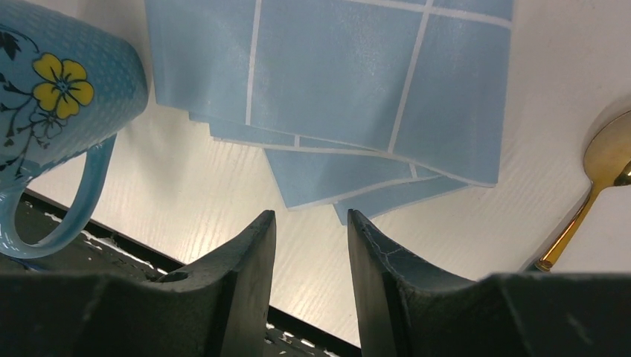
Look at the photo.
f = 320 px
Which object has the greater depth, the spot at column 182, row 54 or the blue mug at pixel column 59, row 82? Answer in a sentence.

My answer is the spot at column 182, row 54.

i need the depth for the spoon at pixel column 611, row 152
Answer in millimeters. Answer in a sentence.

The camera is 156mm from the spoon at pixel column 611, row 152.

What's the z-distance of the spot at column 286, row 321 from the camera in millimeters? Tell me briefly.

Somewhere near 250mm.

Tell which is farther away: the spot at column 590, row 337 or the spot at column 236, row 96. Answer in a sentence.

The spot at column 236, row 96 is more distant.

